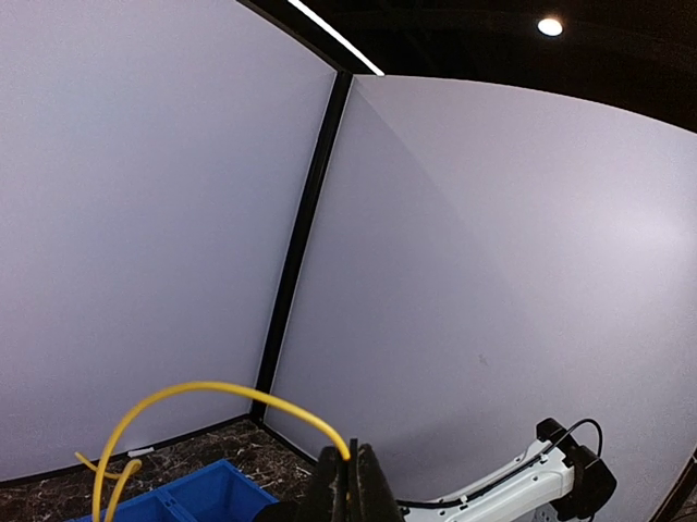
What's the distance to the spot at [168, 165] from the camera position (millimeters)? 595 mm
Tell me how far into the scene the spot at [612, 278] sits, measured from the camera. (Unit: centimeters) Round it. 54 cm
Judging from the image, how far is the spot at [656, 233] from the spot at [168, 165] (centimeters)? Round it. 87 cm
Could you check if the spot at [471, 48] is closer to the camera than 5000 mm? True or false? True
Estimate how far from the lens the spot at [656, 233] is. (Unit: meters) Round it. 0.49 m
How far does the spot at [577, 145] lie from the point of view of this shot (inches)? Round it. 23 in
